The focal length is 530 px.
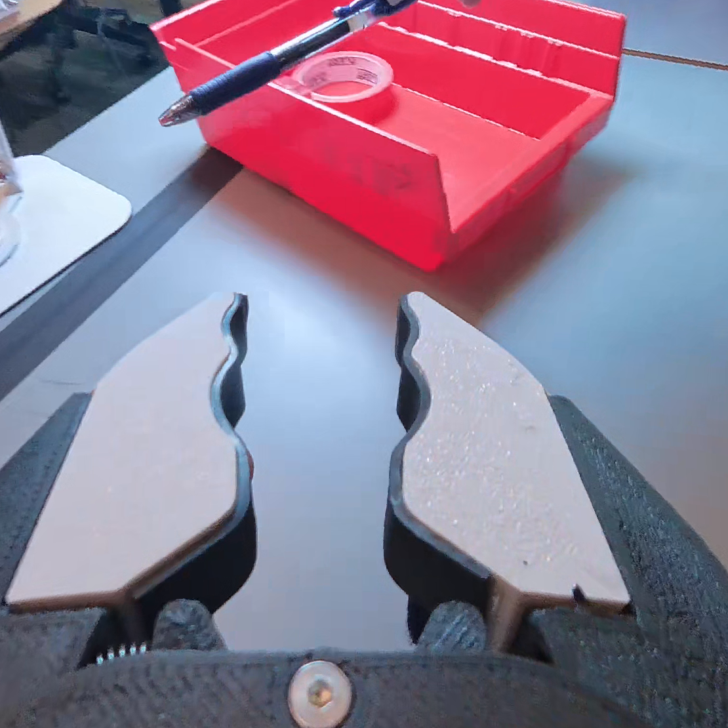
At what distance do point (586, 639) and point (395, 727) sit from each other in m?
0.03

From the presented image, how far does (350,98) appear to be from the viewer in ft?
1.51

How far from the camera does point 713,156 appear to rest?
0.44 meters

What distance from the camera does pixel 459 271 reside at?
374 millimetres

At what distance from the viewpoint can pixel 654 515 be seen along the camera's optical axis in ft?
0.25

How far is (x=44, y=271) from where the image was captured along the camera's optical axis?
375 millimetres

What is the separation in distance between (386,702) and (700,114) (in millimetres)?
572

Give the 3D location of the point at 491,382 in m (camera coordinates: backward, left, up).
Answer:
(-0.099, -0.023, -0.003)

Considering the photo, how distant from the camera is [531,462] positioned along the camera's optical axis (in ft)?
0.27

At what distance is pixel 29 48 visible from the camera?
83.62 inches

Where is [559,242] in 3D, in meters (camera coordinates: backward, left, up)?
(-0.388, -0.139, 0.090)

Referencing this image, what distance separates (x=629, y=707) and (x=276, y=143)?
0.39m

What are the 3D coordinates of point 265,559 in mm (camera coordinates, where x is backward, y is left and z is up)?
(-264, 50, -95)

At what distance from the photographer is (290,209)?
415 millimetres

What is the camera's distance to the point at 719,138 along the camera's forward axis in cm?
45.3
